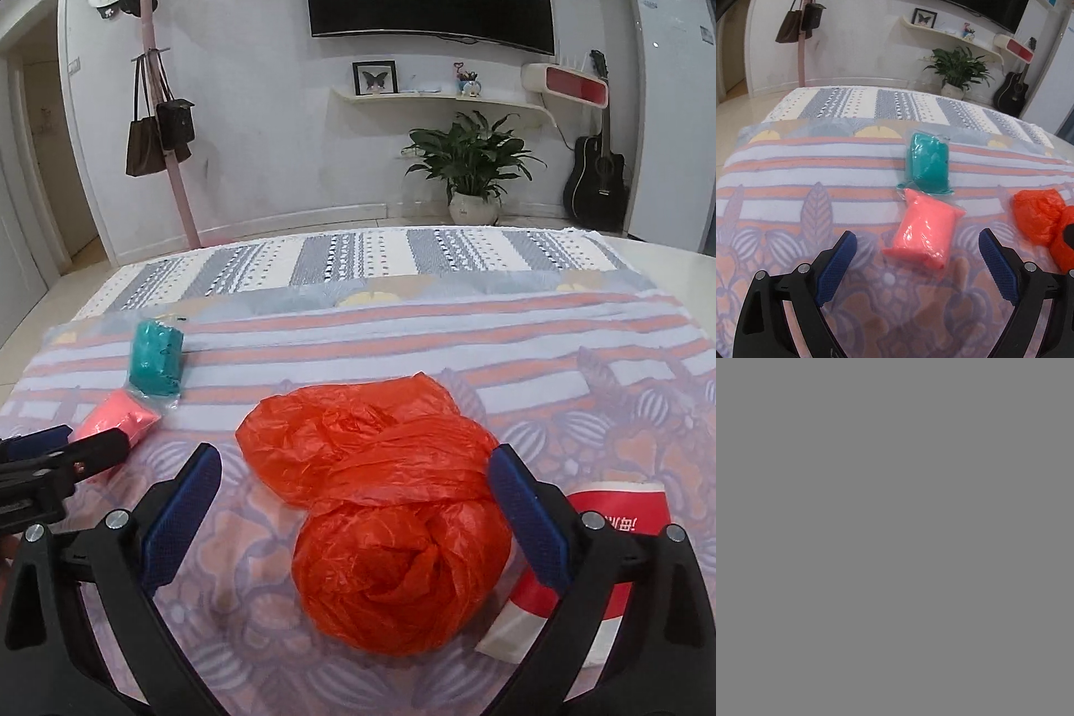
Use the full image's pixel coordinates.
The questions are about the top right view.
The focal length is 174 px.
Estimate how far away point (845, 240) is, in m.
0.094
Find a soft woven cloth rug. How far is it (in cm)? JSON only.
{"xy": [834, 180], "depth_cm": 14.4}
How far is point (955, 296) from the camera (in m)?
0.108
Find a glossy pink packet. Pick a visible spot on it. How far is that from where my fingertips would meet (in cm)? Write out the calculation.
Where the fingertips would meet: at (918, 231), depth ≈ 13.1 cm
Glossy pink packet: at (927, 233), depth ≈ 11.3 cm
Forward = object depth − fingertip depth = 11.3 − 13.1 = -1.8 cm
Right of the fingertips ≈ 0.6 cm
Down from the fingertips ≈ -0.3 cm
Distance = √(forward² + right² + down²) = √((-1.8)² + 0.6² + (-0.3)²) = 1.9 cm
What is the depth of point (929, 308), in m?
0.099
